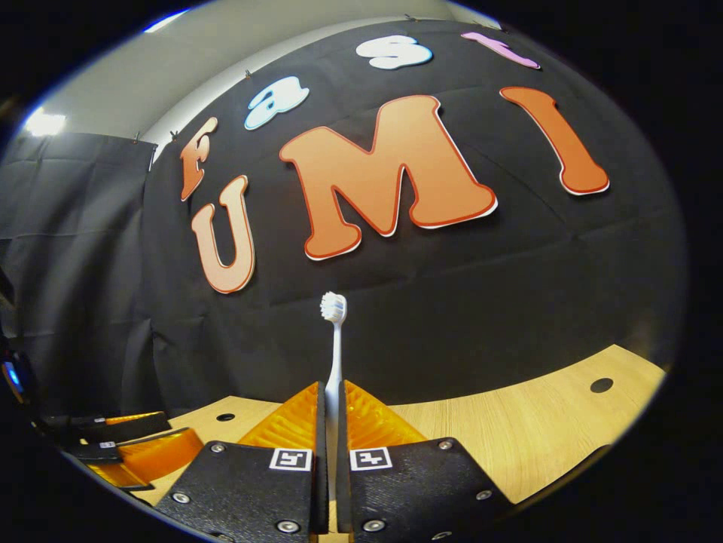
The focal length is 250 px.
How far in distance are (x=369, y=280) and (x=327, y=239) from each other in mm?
116

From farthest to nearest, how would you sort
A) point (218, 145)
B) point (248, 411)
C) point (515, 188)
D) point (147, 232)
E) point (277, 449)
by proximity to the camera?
point (147, 232) > point (218, 145) > point (248, 411) > point (515, 188) > point (277, 449)

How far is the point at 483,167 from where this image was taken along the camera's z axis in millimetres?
327

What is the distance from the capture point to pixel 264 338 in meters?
0.532

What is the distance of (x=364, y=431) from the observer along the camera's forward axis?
0.275 ft

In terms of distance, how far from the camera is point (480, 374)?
14.90 inches

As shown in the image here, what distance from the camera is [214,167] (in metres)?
0.559

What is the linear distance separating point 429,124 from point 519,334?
441 millimetres

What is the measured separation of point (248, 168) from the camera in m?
0.500

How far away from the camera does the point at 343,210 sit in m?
0.424

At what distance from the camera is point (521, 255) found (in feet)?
1.085

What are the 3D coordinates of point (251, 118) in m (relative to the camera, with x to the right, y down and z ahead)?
(-0.290, -0.504, 0.503)

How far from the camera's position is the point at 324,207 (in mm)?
434

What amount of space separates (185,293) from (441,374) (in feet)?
2.523

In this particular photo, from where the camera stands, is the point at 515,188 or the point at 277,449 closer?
the point at 277,449

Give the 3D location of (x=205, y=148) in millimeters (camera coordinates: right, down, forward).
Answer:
(-499, -479, 579)

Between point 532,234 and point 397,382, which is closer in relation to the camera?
point 532,234

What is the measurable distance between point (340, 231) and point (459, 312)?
26.3 cm

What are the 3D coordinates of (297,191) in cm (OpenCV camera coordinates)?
(-12.4, -18.6, 45.2)

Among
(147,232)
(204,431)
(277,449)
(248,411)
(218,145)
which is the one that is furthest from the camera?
(147,232)

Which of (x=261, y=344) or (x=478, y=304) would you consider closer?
(x=478, y=304)

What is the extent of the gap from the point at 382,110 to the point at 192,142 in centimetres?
73.0

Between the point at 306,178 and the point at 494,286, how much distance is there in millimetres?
409
